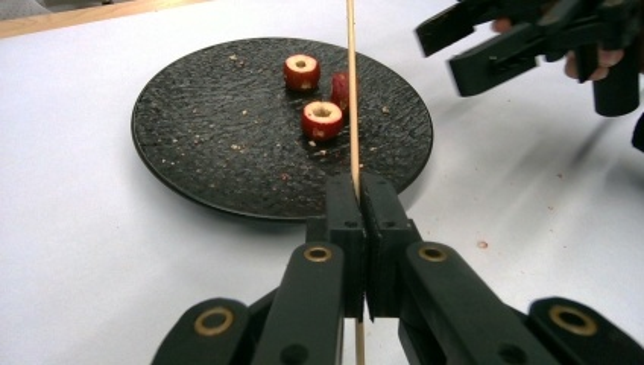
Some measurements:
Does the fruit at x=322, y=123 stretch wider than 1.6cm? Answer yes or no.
yes

